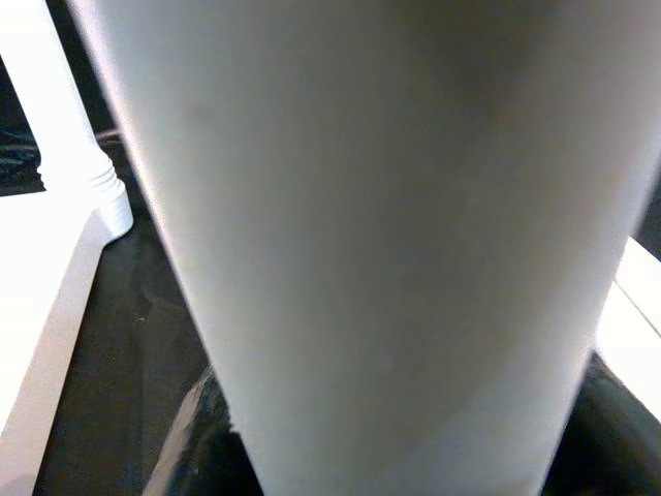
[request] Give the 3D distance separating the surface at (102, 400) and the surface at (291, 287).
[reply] 0.215 m.
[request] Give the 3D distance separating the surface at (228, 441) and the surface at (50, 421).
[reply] 0.192 m.
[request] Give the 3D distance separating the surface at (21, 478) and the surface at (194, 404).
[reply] 0.174 m.
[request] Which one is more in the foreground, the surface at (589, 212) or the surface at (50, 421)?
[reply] The surface at (589, 212).
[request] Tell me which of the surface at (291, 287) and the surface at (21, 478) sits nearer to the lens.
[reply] The surface at (291, 287).
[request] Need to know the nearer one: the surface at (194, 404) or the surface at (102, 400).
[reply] The surface at (194, 404).
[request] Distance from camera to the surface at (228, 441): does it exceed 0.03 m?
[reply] Yes.
